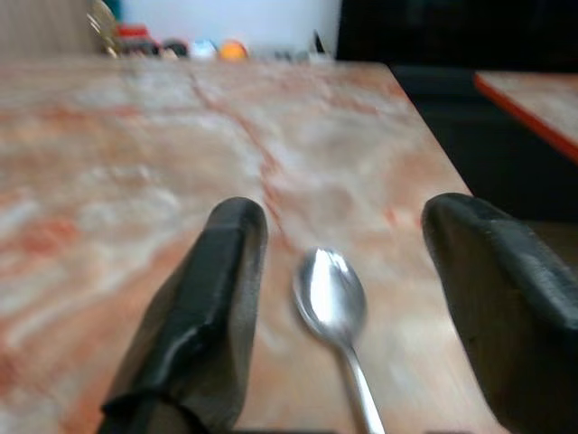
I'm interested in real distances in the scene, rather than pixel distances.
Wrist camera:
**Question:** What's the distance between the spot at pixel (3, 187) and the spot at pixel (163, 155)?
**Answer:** 0.140 m

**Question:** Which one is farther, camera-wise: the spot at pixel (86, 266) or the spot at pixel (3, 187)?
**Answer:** the spot at pixel (3, 187)

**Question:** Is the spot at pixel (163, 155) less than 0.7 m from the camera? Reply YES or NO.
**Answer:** YES

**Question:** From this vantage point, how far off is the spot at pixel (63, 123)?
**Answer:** 0.454 m

